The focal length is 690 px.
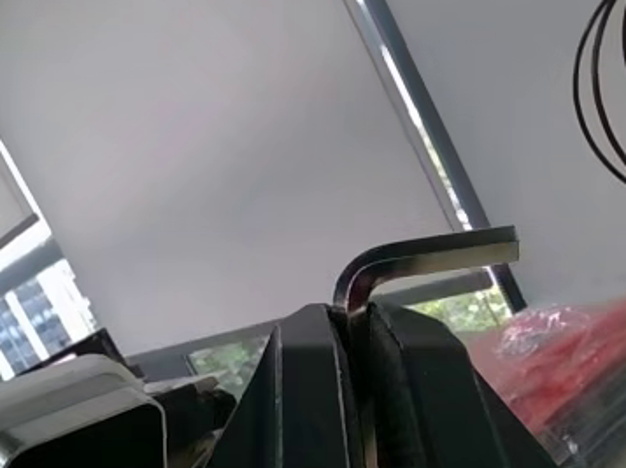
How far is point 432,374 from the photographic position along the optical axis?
7.4 centimetres

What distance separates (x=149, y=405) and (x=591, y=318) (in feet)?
1.484

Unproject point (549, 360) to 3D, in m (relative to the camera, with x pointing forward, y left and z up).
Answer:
(0.507, -0.170, -0.091)

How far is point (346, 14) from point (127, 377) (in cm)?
108.5

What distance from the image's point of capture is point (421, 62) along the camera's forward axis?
109.8cm

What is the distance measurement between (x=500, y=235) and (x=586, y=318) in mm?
470

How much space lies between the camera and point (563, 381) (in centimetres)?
48.4

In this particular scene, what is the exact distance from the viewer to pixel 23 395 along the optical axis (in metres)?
0.154

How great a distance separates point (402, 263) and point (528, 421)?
0.399 m

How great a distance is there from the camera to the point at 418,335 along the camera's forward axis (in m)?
0.082

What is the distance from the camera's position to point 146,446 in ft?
0.526

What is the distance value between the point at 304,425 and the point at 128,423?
0.102m

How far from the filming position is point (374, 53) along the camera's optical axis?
3.805ft

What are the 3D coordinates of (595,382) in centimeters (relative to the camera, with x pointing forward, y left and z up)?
(48.5, -19.4, -10.3)

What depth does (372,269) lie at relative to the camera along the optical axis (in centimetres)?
10.1

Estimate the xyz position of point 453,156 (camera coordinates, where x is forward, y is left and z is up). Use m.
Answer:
(1.132, -0.220, 0.120)

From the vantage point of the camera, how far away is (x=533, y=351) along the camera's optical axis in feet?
1.734
